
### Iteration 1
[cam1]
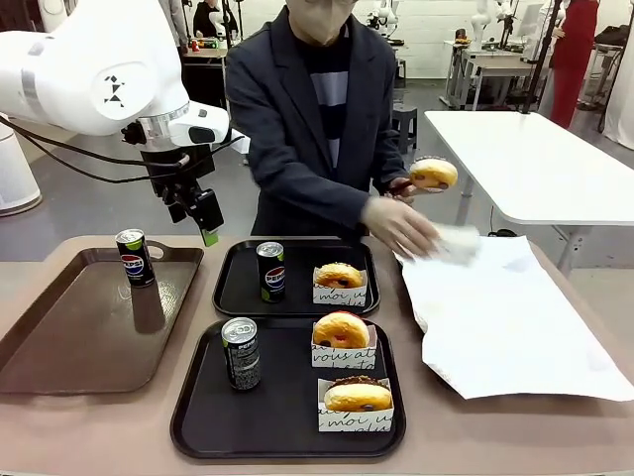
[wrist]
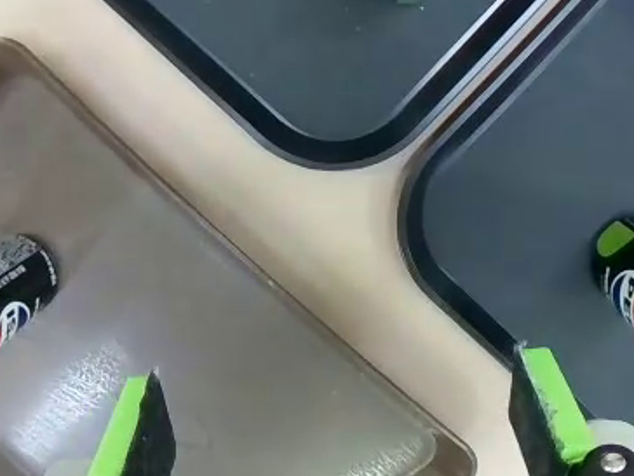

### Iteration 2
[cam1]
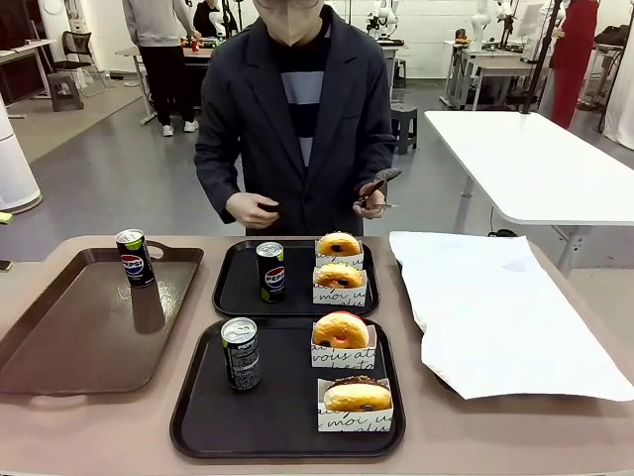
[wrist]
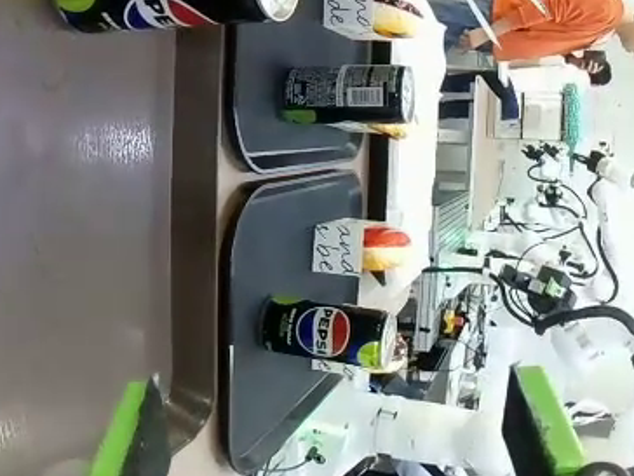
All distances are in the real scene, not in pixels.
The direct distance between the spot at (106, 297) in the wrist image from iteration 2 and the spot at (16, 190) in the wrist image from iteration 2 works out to 0.097 m.
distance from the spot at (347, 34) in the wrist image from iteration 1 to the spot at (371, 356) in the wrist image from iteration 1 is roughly 0.187 m
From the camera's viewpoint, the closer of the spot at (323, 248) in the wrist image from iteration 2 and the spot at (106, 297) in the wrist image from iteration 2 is the spot at (106, 297) in the wrist image from iteration 2.
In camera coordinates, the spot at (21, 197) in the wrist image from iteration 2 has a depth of 0.281 m.
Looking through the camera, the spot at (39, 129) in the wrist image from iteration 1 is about 0.341 m away.
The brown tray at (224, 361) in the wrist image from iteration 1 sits 0.378 m from the camera.
